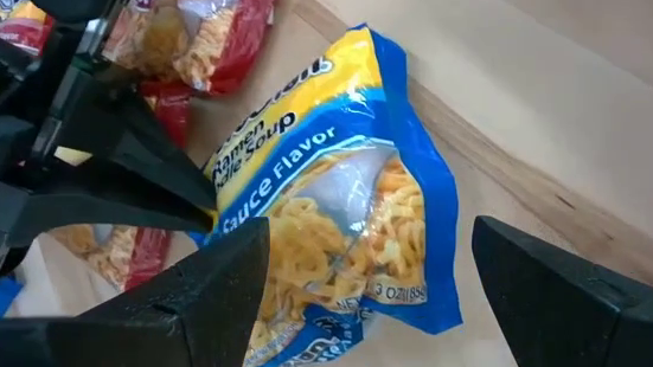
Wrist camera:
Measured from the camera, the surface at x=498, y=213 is 14 cm away.
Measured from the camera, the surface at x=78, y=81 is 15 cm away.
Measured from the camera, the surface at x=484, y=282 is 10 cm away.
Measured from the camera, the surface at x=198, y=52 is 19 cm away.
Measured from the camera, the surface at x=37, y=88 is 16 cm away.
